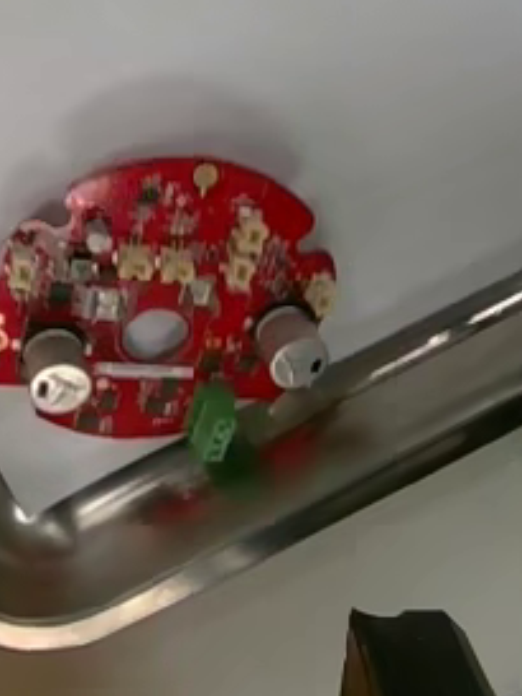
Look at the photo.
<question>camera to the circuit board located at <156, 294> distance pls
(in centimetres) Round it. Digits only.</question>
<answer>26</answer>
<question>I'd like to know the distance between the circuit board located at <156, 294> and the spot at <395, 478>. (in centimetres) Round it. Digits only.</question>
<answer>8</answer>
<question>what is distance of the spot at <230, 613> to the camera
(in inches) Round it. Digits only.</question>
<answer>13</answer>
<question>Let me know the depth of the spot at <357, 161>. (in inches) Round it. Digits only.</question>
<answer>11</answer>
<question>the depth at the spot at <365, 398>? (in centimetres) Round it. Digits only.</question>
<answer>30</answer>
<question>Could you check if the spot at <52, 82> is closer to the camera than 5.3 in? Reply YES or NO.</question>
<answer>NO</answer>
